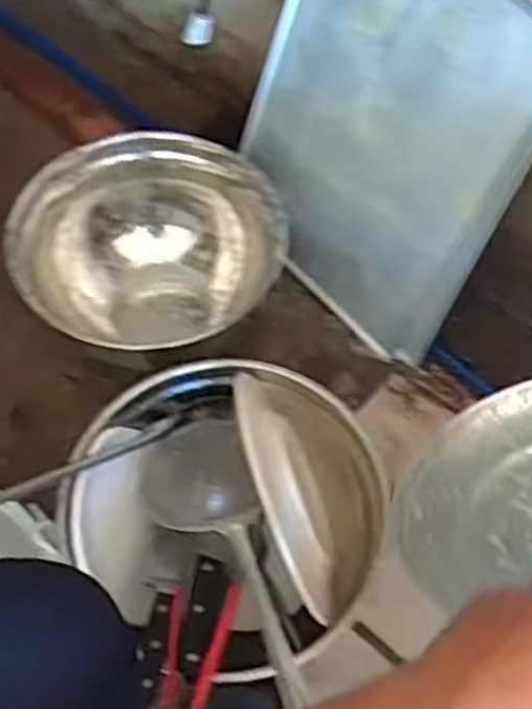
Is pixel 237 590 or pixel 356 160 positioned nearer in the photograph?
pixel 237 590

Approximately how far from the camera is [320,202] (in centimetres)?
99.7

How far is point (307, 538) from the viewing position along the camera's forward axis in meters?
0.706

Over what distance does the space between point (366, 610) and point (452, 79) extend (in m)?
0.537

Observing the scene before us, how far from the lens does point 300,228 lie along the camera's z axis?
102.8 centimetres

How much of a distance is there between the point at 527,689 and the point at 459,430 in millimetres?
275

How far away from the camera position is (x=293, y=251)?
1045 mm

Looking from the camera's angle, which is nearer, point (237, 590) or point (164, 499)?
point (237, 590)

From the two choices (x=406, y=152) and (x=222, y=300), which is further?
(x=222, y=300)

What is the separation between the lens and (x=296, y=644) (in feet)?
2.361

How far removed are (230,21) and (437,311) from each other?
491 millimetres

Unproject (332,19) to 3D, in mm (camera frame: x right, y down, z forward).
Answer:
(73, -367, 881)

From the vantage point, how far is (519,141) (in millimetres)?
791

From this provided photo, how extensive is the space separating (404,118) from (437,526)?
49.6cm

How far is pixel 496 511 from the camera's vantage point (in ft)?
1.857

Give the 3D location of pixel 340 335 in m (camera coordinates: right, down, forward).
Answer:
(0.097, -0.024, 1.031)

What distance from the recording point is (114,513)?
784 mm

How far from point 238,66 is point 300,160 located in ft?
0.774

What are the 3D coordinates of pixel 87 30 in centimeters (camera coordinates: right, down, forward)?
(-29.8, -54.5, 137.6)

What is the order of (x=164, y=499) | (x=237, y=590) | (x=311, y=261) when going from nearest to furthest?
(x=237, y=590)
(x=164, y=499)
(x=311, y=261)

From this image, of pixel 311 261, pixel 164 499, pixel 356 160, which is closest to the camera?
pixel 164 499

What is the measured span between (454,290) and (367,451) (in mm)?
232

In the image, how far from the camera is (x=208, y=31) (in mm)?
1089
